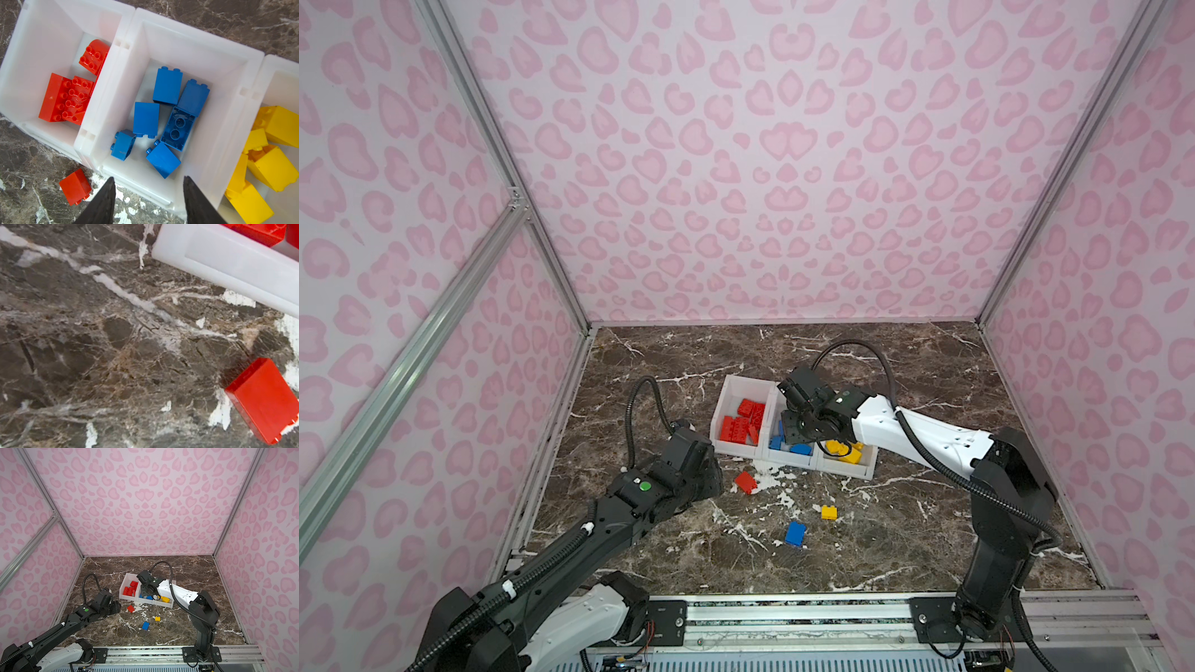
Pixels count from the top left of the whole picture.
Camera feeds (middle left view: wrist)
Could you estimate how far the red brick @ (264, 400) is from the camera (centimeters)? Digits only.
18.1

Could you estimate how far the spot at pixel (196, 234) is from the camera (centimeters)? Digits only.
14.8

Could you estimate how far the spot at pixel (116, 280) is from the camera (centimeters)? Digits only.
18.4

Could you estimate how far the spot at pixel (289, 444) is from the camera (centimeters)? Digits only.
20.0

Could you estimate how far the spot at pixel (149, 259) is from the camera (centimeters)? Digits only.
18.8

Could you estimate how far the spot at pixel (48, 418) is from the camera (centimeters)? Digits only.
17.7

